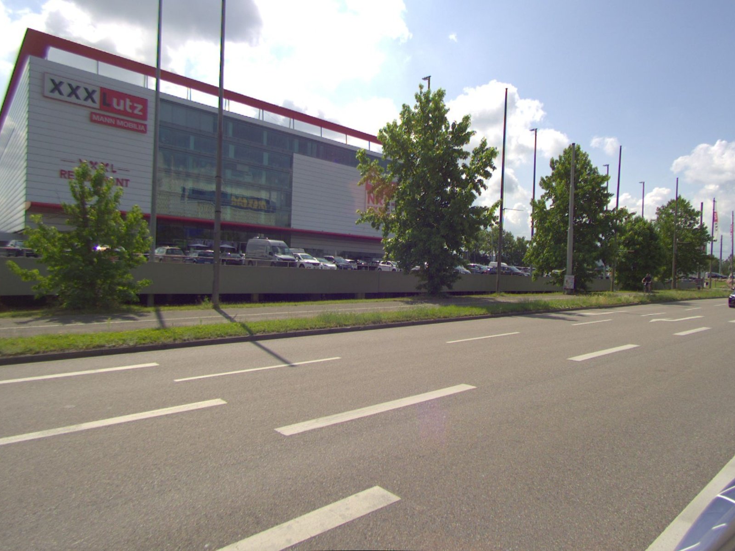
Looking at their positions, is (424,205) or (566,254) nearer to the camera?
(424,205)

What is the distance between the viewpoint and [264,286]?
2217 cm

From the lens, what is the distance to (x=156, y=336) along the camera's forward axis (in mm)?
9090

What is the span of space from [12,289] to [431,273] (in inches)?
657

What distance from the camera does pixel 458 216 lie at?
20318mm

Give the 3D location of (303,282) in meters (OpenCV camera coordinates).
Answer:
(-3.32, 0.35, 23.71)

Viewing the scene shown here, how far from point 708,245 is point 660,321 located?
5348 cm

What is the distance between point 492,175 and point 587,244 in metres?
14.1

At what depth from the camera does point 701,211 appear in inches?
1918

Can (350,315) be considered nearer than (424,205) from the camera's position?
Yes

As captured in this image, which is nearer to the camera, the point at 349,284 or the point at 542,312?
the point at 542,312

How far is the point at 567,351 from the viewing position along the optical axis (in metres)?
8.82

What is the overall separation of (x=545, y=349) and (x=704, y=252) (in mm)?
55346

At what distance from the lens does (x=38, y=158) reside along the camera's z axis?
58.6 m

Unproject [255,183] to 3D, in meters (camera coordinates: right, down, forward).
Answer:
(-19.60, -15.39, 79.33)

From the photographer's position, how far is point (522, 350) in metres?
9.03

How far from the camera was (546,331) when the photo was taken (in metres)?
12.1

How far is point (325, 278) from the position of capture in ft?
80.8

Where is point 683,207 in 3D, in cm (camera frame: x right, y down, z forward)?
(3481, -721, 5030)

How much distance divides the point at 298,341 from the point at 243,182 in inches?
2873

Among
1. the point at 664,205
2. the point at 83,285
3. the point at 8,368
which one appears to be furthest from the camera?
the point at 664,205

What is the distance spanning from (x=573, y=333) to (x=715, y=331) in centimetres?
451

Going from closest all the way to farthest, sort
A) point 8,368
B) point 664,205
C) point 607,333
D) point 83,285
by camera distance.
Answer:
point 8,368 < point 607,333 < point 83,285 < point 664,205
